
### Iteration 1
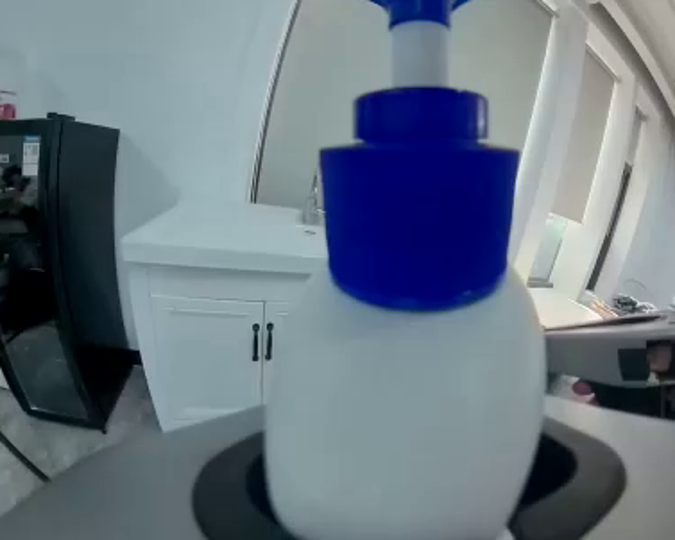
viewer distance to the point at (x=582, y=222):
171 cm

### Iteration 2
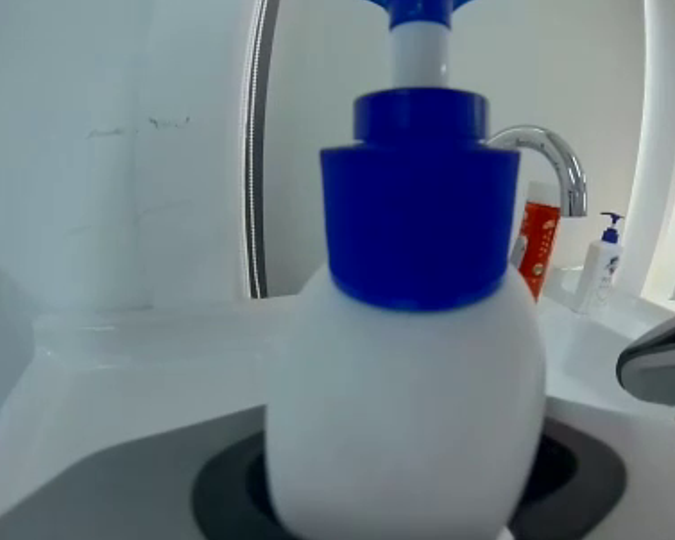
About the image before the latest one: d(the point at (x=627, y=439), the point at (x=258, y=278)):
71 cm
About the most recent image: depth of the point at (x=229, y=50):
22 cm
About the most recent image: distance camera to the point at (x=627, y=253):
81 cm
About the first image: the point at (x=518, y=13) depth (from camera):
102 cm
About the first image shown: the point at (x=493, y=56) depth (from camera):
113 cm
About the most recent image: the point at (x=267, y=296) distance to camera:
47 cm
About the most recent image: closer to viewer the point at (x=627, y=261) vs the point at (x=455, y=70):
the point at (x=455, y=70)
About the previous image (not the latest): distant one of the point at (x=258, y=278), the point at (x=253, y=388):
the point at (x=253, y=388)
